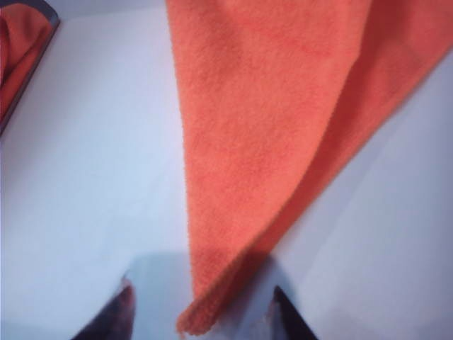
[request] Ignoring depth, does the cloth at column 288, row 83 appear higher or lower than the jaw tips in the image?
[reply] In the image, the cloth at column 288, row 83 appears higher than the jaw tips.
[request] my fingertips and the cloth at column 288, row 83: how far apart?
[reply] It's 121 mm.
